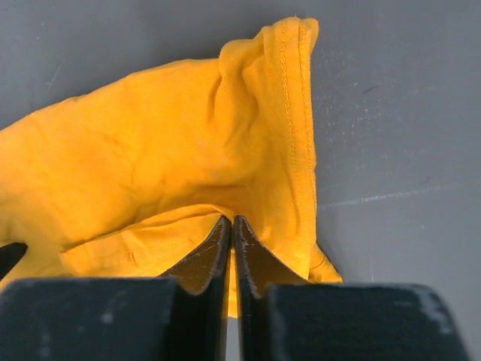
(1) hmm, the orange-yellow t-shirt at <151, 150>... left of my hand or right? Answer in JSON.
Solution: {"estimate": "left"}
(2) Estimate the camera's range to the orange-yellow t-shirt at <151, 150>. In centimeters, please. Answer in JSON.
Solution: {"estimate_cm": 16.2}
